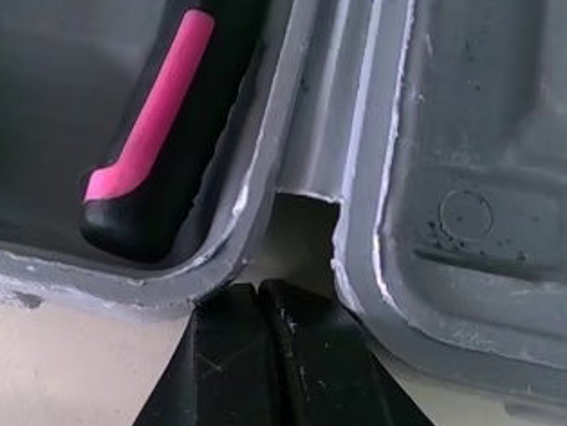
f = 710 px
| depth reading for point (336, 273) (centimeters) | 8.3 |
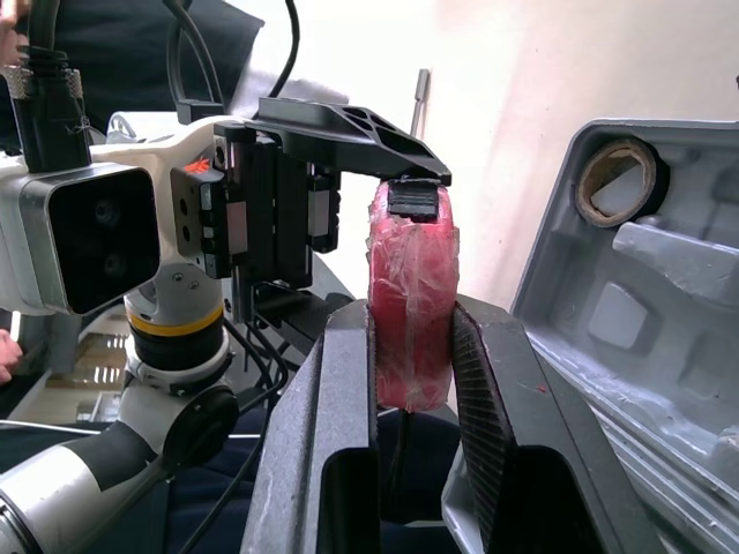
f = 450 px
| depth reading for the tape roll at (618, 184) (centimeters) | 21.2 |
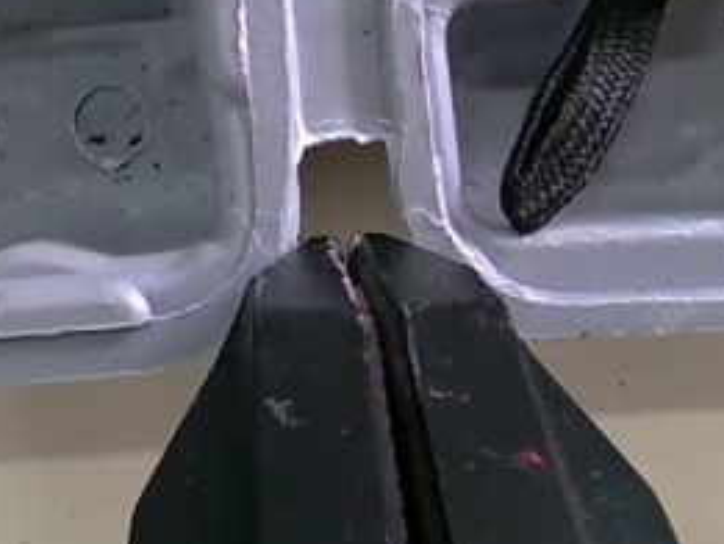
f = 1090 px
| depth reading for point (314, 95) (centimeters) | 9.5 |
